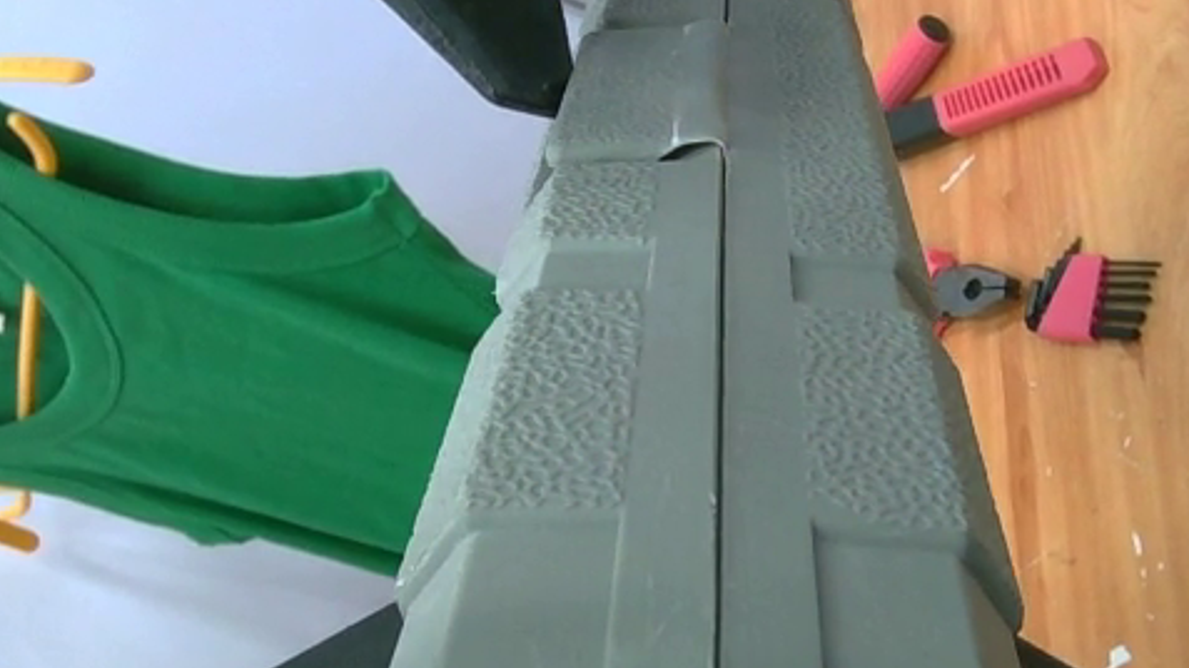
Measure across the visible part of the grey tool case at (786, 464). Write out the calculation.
Actual size ≈ 4.5 cm
Edge pixels: (437, 464), (980, 464)
Size in pixels = 980 - 437 = 543 px
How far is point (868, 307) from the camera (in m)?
0.09
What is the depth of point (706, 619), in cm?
6.6
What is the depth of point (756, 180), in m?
0.11
